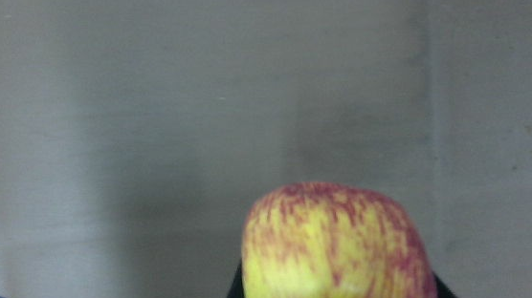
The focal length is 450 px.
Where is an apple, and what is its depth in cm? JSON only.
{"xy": [339, 283], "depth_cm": 10.9}
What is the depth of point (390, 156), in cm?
24.8
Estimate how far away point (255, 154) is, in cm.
24.5
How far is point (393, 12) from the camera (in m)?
0.23
